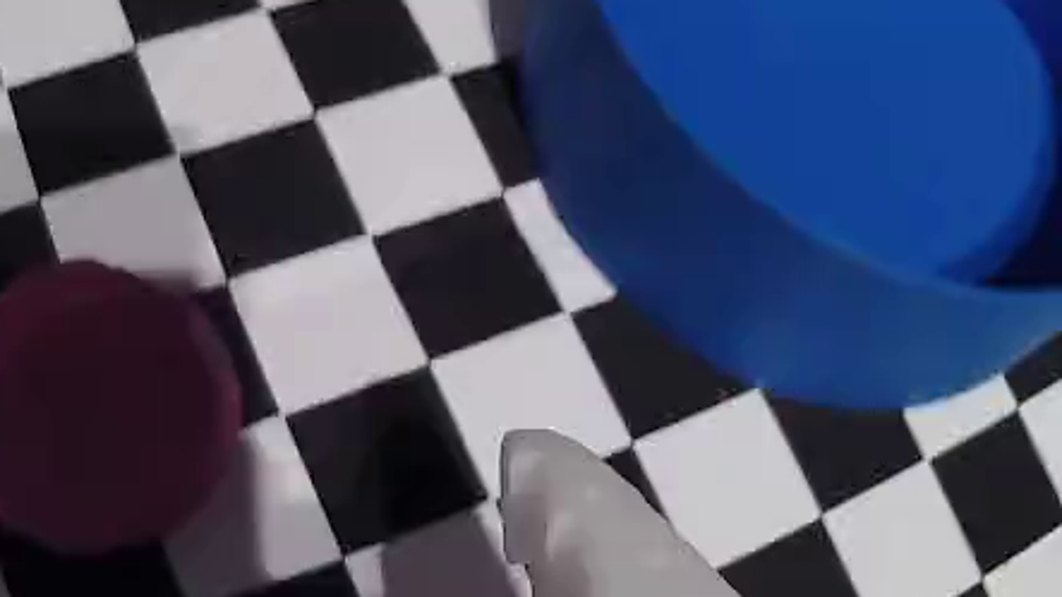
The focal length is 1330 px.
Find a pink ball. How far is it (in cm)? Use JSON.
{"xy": [94, 399], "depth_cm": 13.4}
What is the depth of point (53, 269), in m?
0.14
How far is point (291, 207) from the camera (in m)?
0.18
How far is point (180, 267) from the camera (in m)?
0.17
